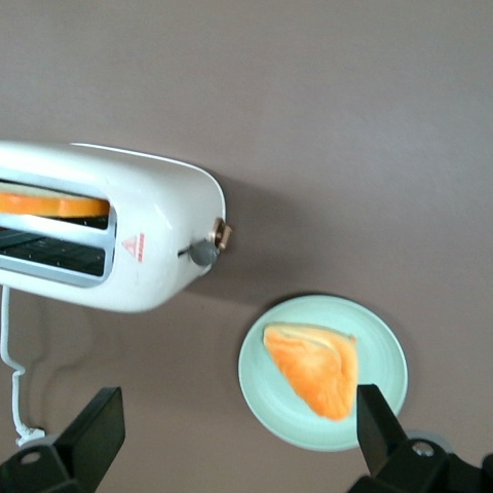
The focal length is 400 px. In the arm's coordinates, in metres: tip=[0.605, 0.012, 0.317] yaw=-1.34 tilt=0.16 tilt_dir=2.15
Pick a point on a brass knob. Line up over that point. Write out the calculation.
Brass knob: at (222, 236)
Where the gripper would land: (303, 242)
Offset right in the image ~ -0.085 m
Offset up in the image ~ 0.013 m
Image right, in the arm's axes = (cos(yaw), sin(yaw)) = (cos(-1.34), sin(-1.34)) = (0.229, -0.973)
Image up, in the arm's axes = (-sin(yaw), cos(yaw)) = (0.973, 0.229)
Move = offset right * image right + offset up * image up = -0.085 * (0.229, -0.973) + 0.013 * (0.973, 0.229) = (-0.007, 0.086) m
Goal = tip + move = (0.605, 0.012) + (-0.007, 0.086) = (0.598, 0.098) m
Distance to move = sqrt((-0.007)**2 + 0.086**2) = 0.086 m
Lined up already (within 0.02 m)? 0.086 >= 0.02, so no
